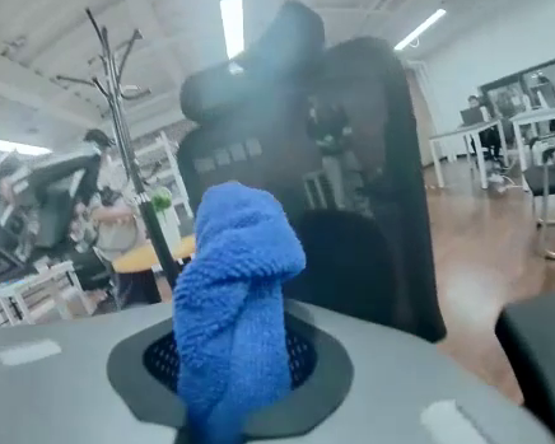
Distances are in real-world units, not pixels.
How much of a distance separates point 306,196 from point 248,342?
0.259 metres

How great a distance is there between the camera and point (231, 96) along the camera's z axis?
1.110 feet

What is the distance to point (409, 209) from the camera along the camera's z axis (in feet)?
0.802

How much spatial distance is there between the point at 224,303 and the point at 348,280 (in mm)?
274

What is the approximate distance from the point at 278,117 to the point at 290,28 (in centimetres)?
16.3

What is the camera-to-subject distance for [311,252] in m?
0.311

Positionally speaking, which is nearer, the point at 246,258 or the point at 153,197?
the point at 246,258

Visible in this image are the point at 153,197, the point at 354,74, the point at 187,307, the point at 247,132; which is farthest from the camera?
the point at 153,197

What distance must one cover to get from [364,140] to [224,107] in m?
0.278

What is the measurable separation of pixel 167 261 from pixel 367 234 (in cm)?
57.0

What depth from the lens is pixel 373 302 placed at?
293 mm

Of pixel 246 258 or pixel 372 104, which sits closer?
pixel 246 258

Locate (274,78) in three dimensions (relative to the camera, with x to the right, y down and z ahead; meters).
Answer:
(0.004, -0.259, 0.297)

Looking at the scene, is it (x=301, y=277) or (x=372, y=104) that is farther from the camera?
(x=301, y=277)

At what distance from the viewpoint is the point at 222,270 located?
0.064 meters

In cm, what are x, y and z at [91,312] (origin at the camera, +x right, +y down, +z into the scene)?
(-205.9, 114.2, 150.6)

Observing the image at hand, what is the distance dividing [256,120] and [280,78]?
89mm

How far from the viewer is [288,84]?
29.1 centimetres

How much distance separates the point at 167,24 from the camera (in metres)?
1.100

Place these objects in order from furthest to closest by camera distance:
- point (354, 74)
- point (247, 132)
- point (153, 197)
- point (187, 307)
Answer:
point (153, 197)
point (247, 132)
point (354, 74)
point (187, 307)

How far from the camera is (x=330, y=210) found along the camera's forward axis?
29.0cm

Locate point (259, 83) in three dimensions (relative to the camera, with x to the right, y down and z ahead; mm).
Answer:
(-25, -262, 312)

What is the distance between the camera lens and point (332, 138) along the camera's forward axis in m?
0.276
